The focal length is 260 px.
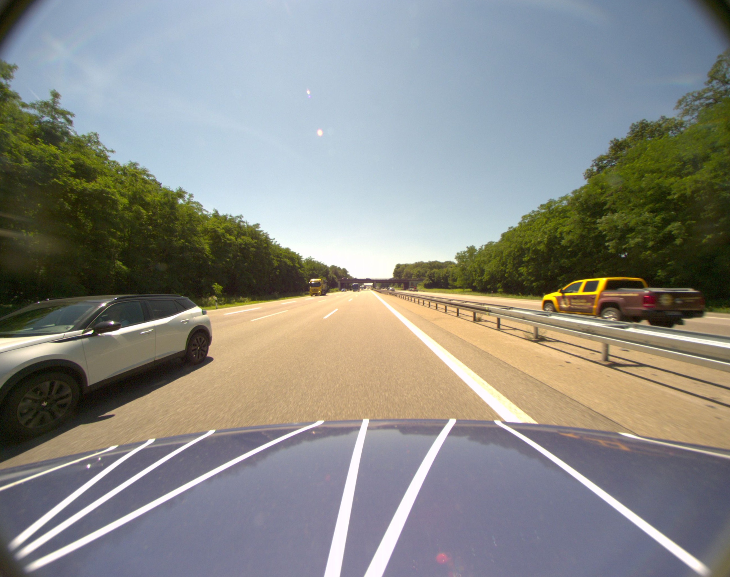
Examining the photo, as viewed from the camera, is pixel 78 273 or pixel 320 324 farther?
pixel 78 273

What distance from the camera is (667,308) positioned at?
7.41 meters

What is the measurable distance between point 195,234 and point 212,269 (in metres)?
5.25

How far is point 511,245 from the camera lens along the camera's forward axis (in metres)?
47.3

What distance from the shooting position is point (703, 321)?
6608 mm

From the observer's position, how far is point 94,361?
345 cm

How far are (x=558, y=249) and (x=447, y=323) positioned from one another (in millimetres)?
32703

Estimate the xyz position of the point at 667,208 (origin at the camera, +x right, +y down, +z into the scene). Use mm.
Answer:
(29553, -8099, 25190)

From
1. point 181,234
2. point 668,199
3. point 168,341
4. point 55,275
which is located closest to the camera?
point 168,341

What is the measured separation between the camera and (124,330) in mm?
4487

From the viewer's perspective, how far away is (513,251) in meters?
48.1

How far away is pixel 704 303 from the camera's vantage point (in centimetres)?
662

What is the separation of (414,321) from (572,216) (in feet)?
114

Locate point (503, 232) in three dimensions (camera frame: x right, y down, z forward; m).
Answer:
(25.67, -10.90, 47.93)

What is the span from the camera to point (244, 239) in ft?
138

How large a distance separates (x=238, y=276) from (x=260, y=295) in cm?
768

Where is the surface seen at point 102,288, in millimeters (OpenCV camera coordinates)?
(-22681, -246, 22026)

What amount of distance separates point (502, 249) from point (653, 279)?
77.2 feet

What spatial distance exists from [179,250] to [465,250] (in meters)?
66.6

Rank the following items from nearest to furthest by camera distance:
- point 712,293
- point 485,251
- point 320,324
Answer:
1. point 712,293
2. point 320,324
3. point 485,251

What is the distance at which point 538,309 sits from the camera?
1803cm

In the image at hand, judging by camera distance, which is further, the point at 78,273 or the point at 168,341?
the point at 78,273

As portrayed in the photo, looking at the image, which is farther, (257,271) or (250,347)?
(257,271)
